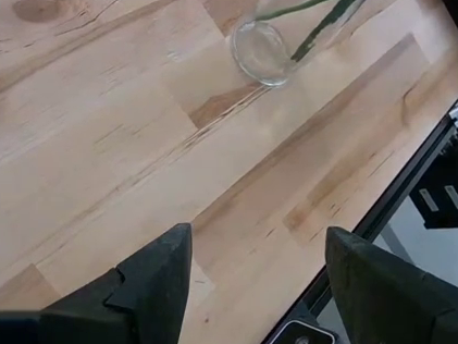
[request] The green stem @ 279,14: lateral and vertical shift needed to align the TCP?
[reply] 0.023 metres to the right, then 0.082 metres up
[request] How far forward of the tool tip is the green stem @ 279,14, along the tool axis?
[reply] 0.179 metres
